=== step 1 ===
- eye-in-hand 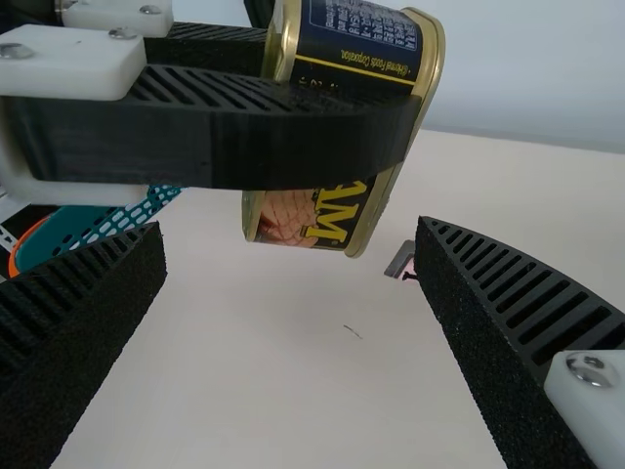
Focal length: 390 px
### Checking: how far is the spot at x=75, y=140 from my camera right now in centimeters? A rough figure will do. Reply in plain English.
The camera sees the spot at x=75, y=140 at a depth of 9 cm.

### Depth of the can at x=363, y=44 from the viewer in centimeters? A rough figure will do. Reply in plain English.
In this image, the depth of the can at x=363, y=44 is roughly 11 cm.

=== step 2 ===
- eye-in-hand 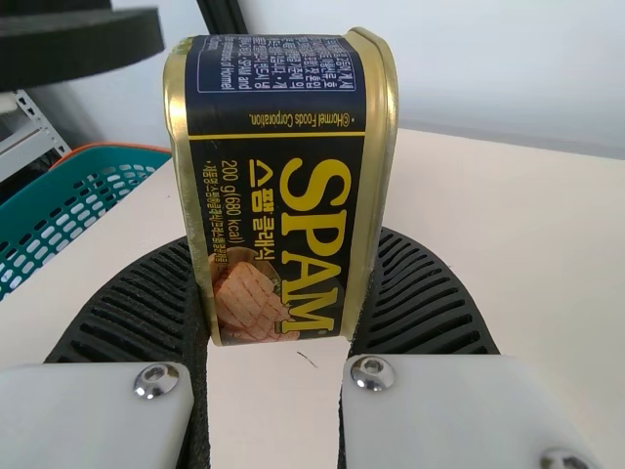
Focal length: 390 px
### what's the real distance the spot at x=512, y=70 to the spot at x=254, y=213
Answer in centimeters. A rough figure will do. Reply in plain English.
The real-world distance between the spot at x=512, y=70 and the spot at x=254, y=213 is approximately 43 cm.

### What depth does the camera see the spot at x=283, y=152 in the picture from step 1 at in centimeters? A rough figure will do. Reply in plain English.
The spot at x=283, y=152 in the picture from step 1 sits 10 cm from the camera.

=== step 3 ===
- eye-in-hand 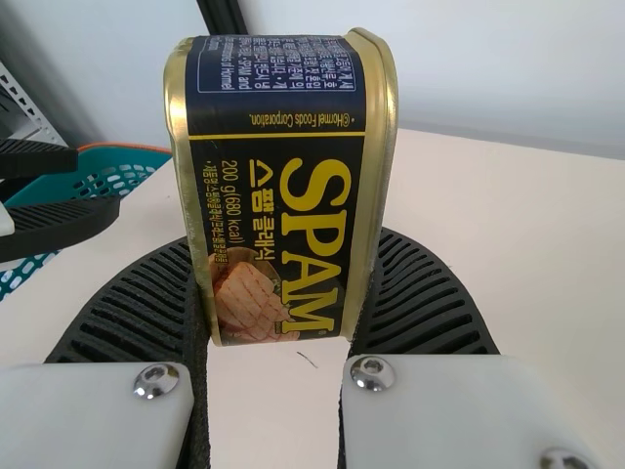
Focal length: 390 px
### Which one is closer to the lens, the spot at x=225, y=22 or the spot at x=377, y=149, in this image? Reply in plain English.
Of the spot at x=225, y=22 and the spot at x=377, y=149, the lower depth value goes to the spot at x=377, y=149.

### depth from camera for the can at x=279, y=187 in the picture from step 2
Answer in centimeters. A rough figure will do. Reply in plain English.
In camera coordinates, the can at x=279, y=187 in the picture from step 2 has a depth of 8 cm.

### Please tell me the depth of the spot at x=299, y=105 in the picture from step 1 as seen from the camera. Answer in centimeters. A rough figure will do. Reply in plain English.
The camera depth at the spot at x=299, y=105 in the picture from step 1 is 10 cm.

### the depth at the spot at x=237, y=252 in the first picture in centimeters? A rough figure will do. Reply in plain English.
The image puts the spot at x=237, y=252 in the first picture at a depth of 46 cm.

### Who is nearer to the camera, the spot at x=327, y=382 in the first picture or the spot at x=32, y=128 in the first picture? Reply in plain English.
Comparing the spot at x=327, y=382 in the first picture and the spot at x=32, y=128 in the first picture, the smaller distance from the camera belongs to the spot at x=32, y=128 in the first picture.

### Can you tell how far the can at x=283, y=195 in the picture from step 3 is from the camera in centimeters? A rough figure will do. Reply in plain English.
Seen from the camera, the can at x=283, y=195 in the picture from step 3 lies at a depth of 8 cm.

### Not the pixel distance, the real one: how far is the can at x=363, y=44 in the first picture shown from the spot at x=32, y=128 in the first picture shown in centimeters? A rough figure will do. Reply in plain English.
The direct distance between the can at x=363, y=44 in the first picture shown and the spot at x=32, y=128 in the first picture shown works out to 9 cm.

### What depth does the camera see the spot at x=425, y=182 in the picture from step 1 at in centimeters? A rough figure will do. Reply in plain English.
The spot at x=425, y=182 in the picture from step 1 lies at roughly 46 cm from the camera.

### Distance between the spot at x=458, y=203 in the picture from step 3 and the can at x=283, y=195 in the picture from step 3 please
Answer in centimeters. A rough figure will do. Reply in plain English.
distance from the spot at x=458, y=203 in the picture from step 3 to the can at x=283, y=195 in the picture from step 3 is roughly 34 cm

